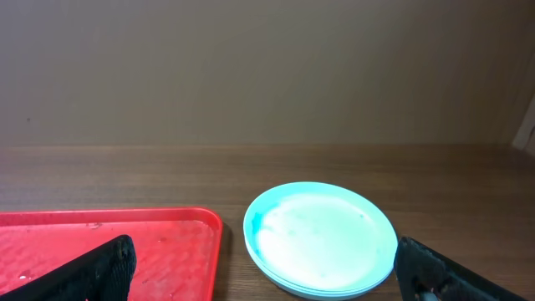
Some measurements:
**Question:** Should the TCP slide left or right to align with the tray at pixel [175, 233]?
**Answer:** left

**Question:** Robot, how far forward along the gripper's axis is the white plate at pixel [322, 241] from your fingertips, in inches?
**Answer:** 7.5

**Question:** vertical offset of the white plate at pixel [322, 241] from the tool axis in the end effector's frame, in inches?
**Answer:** 6.9 down

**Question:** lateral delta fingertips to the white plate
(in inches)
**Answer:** 2.8 to the right

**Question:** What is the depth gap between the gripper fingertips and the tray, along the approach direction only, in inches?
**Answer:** 8.3

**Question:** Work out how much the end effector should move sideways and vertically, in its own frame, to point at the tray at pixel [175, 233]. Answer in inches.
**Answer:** 4.8 to the left, 7.2 down

